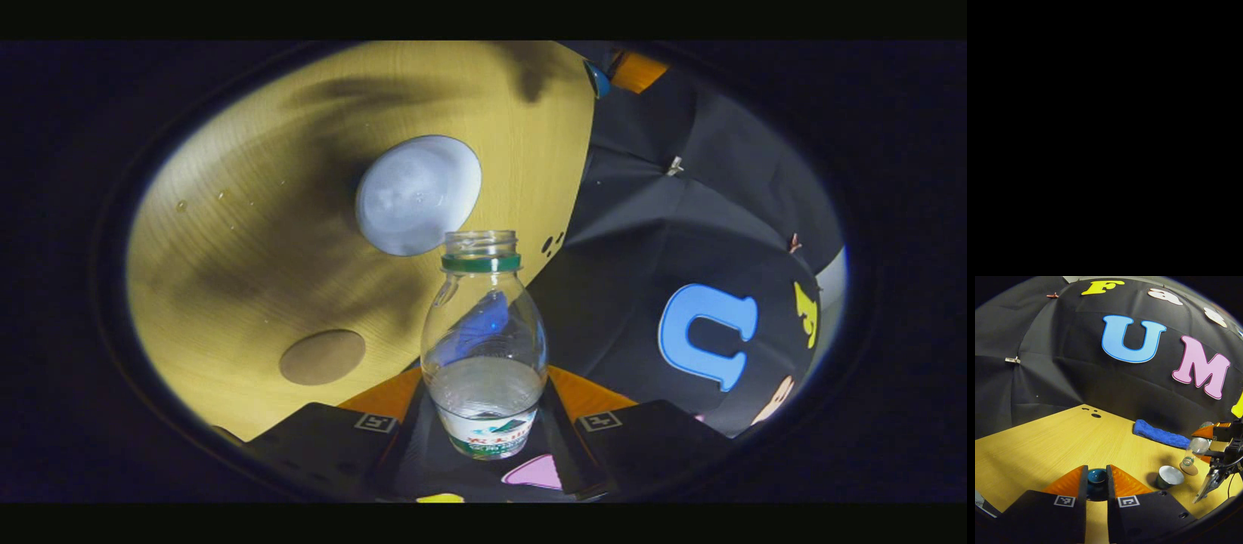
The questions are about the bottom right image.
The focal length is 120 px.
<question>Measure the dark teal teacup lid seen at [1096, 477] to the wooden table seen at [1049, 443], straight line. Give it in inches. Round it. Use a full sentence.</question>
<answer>Taking depth into account, the dark teal teacup lid seen at [1096, 477] and the wooden table seen at [1049, 443] are 9 inches apart.</answer>
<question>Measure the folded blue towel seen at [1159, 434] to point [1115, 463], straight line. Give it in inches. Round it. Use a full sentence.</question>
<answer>Taking depth into account, the folded blue towel seen at [1159, 434] and point [1115, 463] are 15 inches apart.</answer>
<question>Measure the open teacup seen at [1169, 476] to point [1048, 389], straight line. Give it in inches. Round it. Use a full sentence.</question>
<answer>Taking depth into account, the open teacup seen at [1169, 476] and point [1048, 389] are 30 inches apart.</answer>
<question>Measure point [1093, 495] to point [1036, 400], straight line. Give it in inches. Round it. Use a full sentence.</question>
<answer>Taking depth into account, point [1093, 495] and point [1036, 400] are 29 inches apart.</answer>
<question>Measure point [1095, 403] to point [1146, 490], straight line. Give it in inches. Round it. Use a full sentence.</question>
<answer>Taking depth into account, point [1095, 403] and point [1146, 490] are 27 inches apart.</answer>
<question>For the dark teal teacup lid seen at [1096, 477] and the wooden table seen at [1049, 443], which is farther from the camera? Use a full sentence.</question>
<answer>Between the wooden table seen at [1049, 443] and the dark teal teacup lid seen at [1096, 477], the one that lies farther from the camera is the wooden table.</answer>
